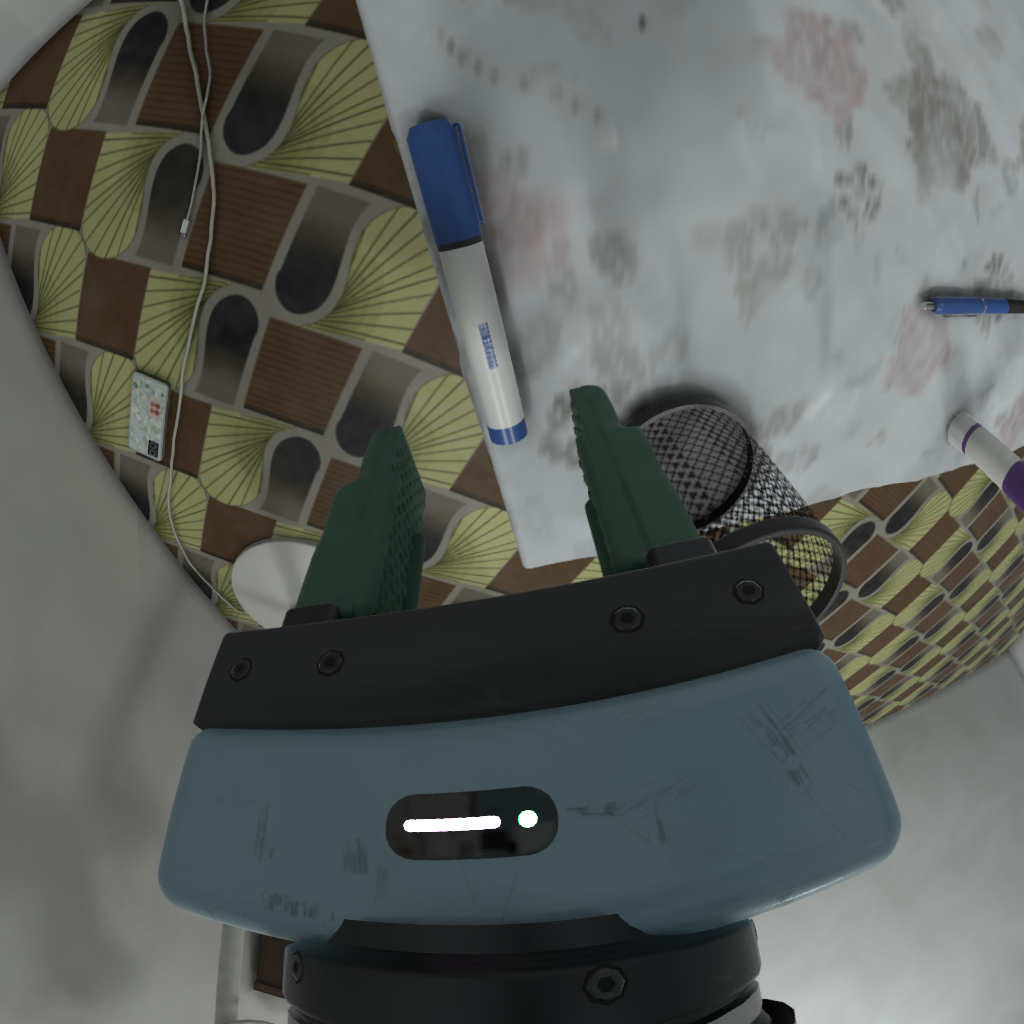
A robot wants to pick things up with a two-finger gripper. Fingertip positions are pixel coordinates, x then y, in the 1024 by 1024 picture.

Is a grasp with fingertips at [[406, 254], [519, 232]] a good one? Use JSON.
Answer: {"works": true}

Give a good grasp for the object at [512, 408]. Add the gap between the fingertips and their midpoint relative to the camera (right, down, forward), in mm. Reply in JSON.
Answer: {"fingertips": [[425, 298], [521, 276]], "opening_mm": 39, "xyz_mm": [-15, -89, 173]}

